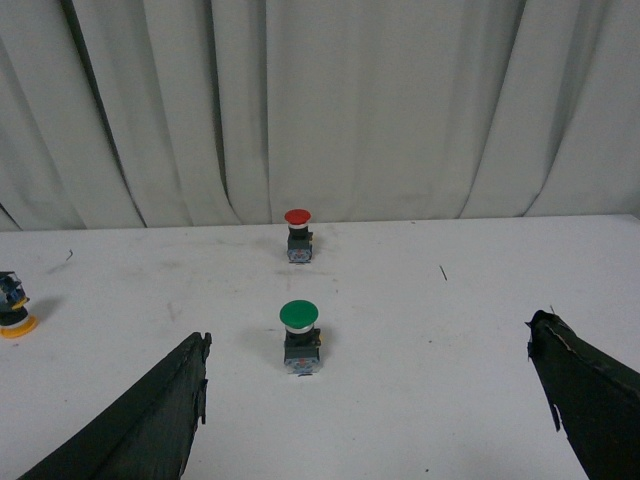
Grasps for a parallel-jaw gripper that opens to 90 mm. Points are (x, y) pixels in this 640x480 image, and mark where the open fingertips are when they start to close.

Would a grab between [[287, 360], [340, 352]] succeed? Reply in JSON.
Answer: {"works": false, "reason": "slips"}

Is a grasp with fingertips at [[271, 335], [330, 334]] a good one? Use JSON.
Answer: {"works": true}

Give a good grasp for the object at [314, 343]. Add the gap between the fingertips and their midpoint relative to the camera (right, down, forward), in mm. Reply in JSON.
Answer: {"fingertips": [[272, 334], [329, 334]], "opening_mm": 59, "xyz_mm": [-20, 93, 412]}

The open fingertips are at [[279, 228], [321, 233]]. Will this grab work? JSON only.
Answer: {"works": true}

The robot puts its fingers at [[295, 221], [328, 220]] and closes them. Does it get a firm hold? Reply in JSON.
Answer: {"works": false, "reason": "misses"}

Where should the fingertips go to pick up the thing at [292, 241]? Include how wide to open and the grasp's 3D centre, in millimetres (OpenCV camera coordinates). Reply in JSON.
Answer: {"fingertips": [[279, 233], [318, 231]], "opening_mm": 58, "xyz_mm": [-32, -18, 596]}

